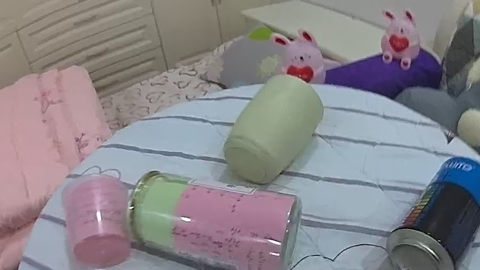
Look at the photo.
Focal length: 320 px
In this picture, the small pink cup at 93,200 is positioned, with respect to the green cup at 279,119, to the left.
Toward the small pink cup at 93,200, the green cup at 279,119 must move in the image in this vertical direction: down.
